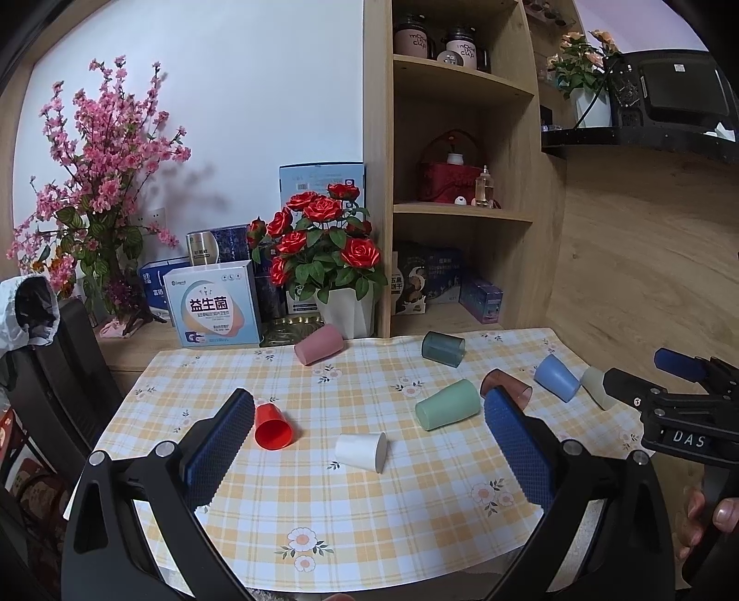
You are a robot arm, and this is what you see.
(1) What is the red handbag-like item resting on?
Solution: It is on a wooden shelf, next to a small bottle.
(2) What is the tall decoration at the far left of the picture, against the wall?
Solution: Pink artificial-looking blossom branches
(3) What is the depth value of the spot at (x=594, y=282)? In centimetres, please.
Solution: 58.6
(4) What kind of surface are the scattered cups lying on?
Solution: A table with a yellow and white checked cloth
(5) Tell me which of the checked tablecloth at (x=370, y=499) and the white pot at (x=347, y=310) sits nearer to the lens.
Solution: checked tablecloth
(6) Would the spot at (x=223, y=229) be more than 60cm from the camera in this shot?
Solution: yes
